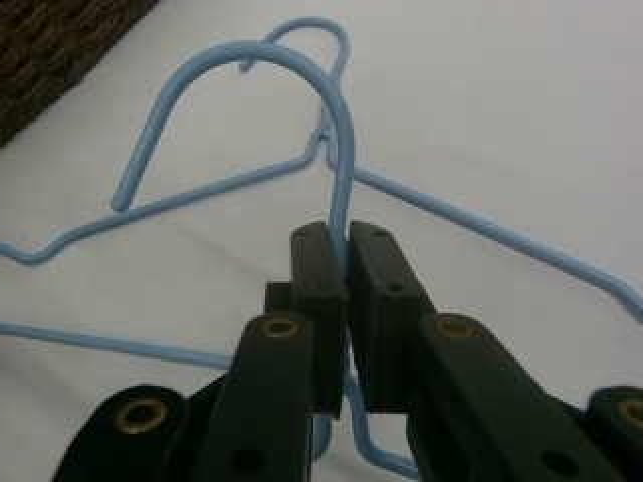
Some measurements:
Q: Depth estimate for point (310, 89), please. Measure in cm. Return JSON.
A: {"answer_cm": 23.2}
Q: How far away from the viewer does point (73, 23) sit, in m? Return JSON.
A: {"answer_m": 0.238}
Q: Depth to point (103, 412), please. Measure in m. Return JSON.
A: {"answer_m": 0.056}
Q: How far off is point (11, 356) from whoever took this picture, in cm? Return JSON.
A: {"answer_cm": 19.0}
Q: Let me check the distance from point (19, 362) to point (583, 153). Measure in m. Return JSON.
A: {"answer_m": 0.270}
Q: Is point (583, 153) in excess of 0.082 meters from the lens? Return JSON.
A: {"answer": true}
